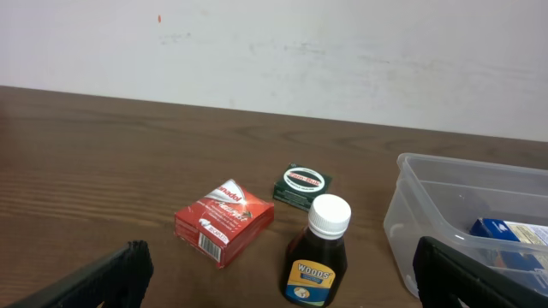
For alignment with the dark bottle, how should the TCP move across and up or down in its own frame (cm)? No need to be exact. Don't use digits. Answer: three centimetres right, eleven centimetres down
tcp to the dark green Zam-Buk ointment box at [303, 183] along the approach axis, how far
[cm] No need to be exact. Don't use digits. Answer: twenty-five centimetres
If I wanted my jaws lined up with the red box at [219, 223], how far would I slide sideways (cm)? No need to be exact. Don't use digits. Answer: six centimetres left
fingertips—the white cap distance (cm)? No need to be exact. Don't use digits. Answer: twelve centimetres
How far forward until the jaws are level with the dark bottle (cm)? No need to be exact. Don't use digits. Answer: nine centimetres
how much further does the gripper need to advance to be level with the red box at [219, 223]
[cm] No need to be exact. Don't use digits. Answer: fifteen centimetres
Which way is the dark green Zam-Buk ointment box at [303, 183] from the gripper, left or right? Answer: right
